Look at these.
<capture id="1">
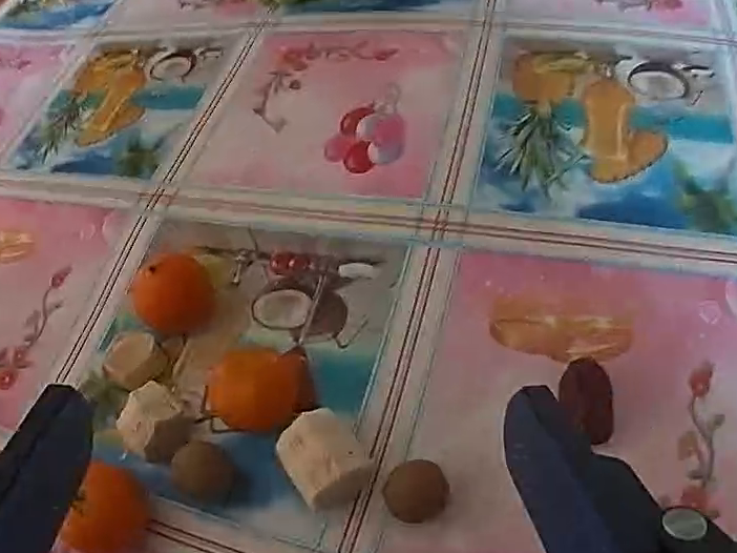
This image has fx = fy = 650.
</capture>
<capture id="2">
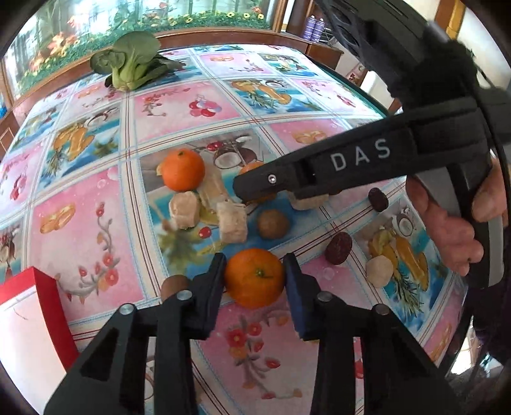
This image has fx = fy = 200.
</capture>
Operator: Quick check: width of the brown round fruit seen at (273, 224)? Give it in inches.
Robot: roughly 1.0 inches
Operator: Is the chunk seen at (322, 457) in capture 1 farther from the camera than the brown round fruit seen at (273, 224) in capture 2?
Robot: yes
